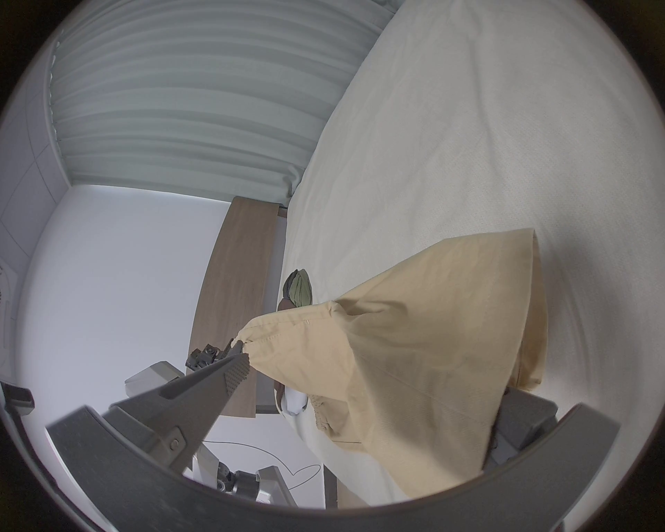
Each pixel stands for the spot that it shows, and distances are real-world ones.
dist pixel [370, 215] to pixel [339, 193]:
19.8 centimeters
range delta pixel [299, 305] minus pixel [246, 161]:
-51.6 centimeters
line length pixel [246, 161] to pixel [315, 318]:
128.2 centimeters
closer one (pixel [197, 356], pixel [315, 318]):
pixel [315, 318]
